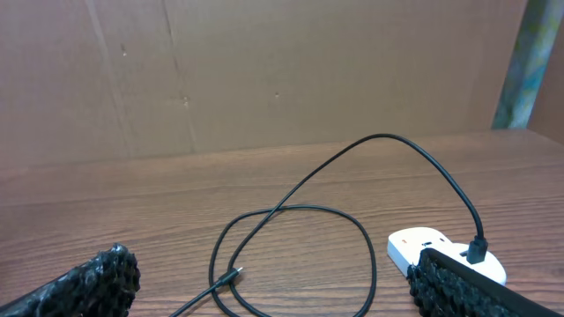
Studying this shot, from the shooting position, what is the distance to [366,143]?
2.001ft

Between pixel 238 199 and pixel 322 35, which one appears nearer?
pixel 238 199

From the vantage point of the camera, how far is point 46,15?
20.70 inches

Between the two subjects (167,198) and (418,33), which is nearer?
(167,198)

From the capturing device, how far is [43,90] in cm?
58.1

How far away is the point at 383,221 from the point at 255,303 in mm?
200

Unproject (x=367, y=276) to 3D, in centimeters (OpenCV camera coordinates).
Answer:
(9.4, 12.8, 30.6)

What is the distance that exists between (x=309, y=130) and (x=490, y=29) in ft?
1.301

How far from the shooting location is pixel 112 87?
22.92 inches

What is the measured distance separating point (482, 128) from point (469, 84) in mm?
113

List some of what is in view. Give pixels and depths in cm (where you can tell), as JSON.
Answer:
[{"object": "socket", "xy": [423, 246]}, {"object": "charger", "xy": [302, 207], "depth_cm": 42.3}, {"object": "brown cardboard wall", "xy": [263, 71], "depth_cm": 57.4}]

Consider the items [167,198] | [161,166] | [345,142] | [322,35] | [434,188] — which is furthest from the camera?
[345,142]

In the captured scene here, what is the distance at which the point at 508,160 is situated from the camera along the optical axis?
1.635 feet

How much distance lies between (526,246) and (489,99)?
395mm

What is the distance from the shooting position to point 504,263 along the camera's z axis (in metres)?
0.303

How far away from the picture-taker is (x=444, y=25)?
1.773 ft

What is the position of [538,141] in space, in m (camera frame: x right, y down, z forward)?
(0.508, -0.031, 0.556)

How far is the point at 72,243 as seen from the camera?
1.288ft
